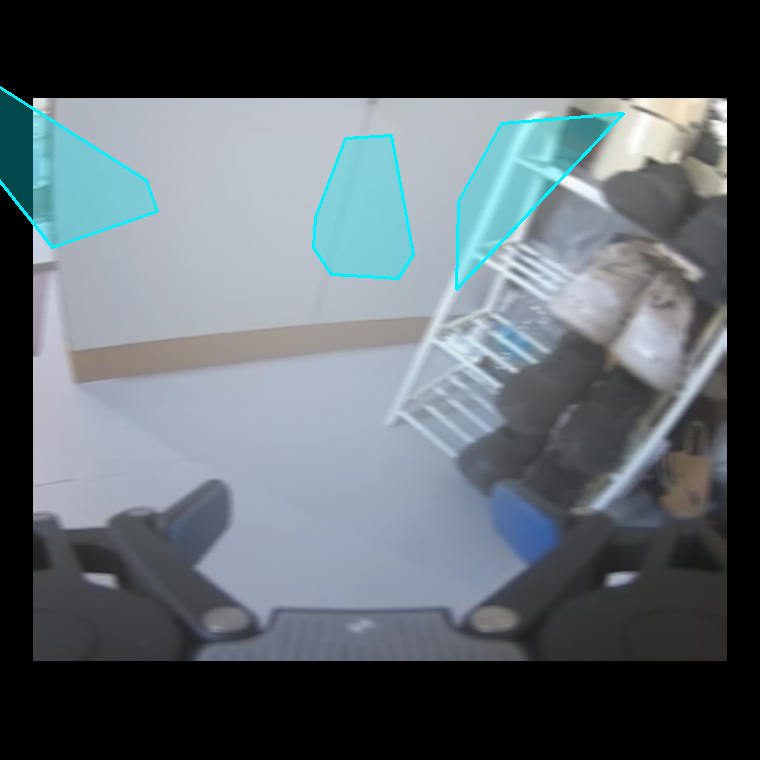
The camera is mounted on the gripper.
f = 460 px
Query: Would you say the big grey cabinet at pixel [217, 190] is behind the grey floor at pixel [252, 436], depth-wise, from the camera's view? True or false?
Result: False.
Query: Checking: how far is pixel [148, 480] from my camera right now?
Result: 641 mm.
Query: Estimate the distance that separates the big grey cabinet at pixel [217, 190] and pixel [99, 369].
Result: 404 mm.
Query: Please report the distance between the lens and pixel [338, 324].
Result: 968 mm.
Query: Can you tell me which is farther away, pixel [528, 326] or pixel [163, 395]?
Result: Pixel [528, 326].
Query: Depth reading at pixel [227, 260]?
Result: 726 mm.
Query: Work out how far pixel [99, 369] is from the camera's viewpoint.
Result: 736 mm.
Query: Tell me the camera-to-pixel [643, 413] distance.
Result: 654 mm.
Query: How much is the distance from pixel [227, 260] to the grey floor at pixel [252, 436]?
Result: 313 mm.
